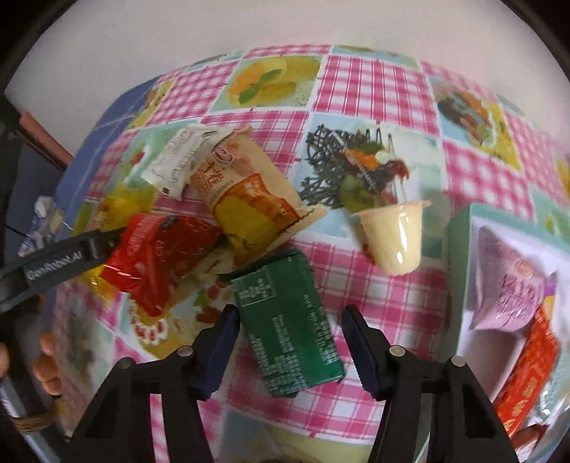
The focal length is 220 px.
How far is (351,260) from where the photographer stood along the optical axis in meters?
0.130

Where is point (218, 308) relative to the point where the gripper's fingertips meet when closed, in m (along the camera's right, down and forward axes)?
(-0.047, 0.002, 0.006)

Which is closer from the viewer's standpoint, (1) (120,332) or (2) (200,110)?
(1) (120,332)

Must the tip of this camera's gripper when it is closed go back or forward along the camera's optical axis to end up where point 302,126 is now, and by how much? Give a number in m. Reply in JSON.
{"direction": "forward", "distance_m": 0.036}

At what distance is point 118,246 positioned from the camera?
0.103 m

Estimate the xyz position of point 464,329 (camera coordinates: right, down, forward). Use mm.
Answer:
(111, 50, 100)

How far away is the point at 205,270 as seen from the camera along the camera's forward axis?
144mm

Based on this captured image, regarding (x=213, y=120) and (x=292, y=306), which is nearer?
(x=292, y=306)

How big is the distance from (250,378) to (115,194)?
0.183m

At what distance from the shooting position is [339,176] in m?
0.147

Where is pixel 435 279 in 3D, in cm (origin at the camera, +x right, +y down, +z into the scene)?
(9.4, 1.8, 11.7)

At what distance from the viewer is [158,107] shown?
235 mm

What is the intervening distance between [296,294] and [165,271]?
0.078 m

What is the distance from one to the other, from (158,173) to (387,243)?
18.7cm

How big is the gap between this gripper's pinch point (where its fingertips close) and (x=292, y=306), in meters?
0.033

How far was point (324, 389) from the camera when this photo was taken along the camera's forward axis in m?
0.111

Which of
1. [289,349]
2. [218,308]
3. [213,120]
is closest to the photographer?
[289,349]

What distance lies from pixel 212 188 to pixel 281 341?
0.304 ft

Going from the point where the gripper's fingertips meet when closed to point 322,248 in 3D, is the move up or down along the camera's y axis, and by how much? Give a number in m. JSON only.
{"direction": "up", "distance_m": 0.038}

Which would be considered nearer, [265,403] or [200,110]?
[265,403]

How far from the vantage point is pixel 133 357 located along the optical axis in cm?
13.4

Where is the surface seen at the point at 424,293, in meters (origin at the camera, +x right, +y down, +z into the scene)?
(0.085, 0.027, 0.116)

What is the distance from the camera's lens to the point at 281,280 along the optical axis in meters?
0.102

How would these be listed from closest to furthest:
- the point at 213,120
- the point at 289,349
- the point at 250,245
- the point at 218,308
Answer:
the point at 289,349
the point at 250,245
the point at 218,308
the point at 213,120

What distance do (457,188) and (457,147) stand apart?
4.8cm

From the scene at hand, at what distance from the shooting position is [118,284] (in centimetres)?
10.2

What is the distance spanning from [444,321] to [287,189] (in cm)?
12.4
